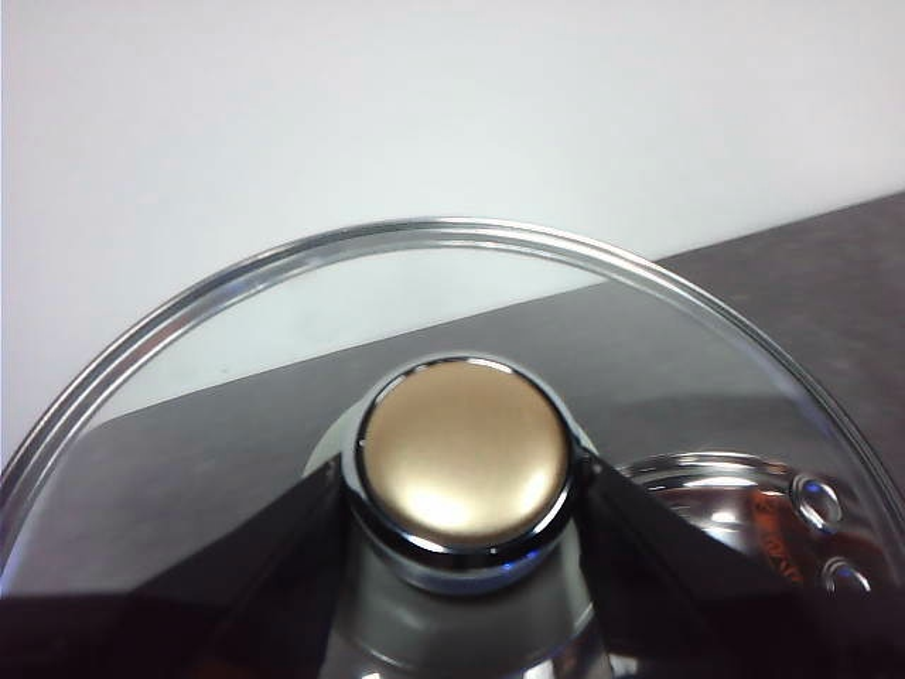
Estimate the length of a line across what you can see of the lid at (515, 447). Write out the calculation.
Real size ≈ 26.3 cm
Edge pixels: (16, 453), (865, 443)
Size in the image = √((865 − 16)² + (453 − 443)²) = 849 px
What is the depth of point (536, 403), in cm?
11.3
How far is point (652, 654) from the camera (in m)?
0.09
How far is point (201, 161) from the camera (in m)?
0.67
